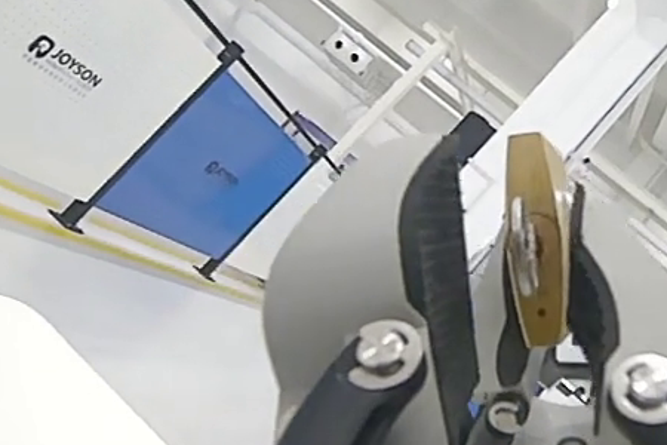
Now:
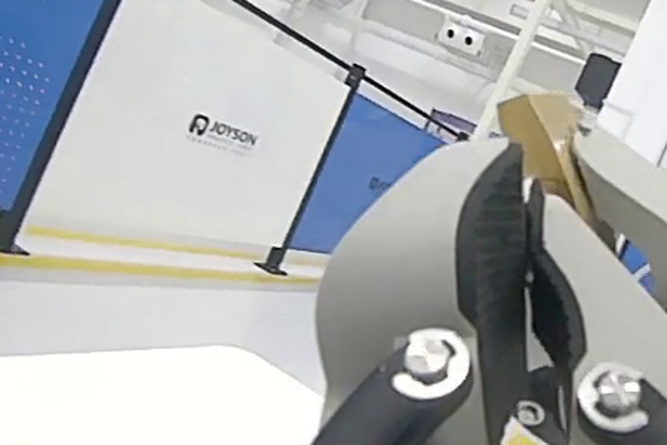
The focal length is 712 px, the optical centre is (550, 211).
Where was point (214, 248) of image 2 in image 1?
[8, 181]
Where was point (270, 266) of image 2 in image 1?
[67, 219]
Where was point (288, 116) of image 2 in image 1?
[142, 69]
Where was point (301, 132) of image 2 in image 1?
[151, 91]
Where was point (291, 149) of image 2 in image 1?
[133, 104]
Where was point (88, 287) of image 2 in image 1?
out of view
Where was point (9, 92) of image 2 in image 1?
out of view
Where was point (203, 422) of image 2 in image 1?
out of view
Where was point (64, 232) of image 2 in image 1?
out of view
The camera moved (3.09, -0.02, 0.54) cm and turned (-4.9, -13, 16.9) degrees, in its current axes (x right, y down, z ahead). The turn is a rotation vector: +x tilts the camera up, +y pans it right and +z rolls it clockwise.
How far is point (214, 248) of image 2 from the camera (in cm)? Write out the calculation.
Match in image 1: (8, 181)
Lens distortion: too large to triangulate
Depth by eye ≈ 324.8 cm
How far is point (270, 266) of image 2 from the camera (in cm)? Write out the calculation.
Match in image 1: (67, 219)
Lens distortion: too large to triangulate
Depth by eye ≈ 362.5 cm
